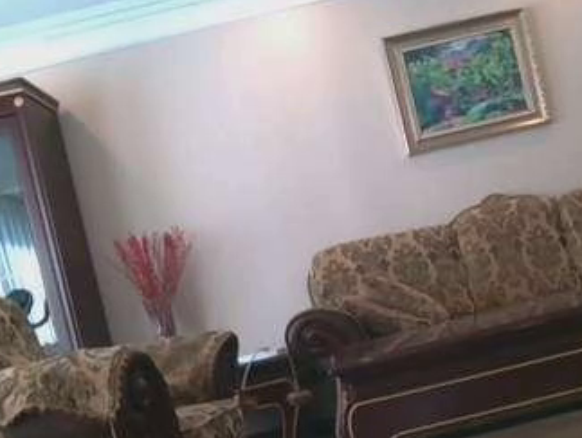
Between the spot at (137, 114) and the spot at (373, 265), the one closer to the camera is the spot at (373, 265).
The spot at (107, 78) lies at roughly 401 centimetres from the camera.
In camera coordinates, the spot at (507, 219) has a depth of 343 centimetres.
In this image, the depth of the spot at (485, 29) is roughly 382 centimetres.
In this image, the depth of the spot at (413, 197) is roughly 376 centimetres.
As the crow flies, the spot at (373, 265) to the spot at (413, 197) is 54 centimetres.
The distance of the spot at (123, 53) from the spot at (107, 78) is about 16 centimetres.
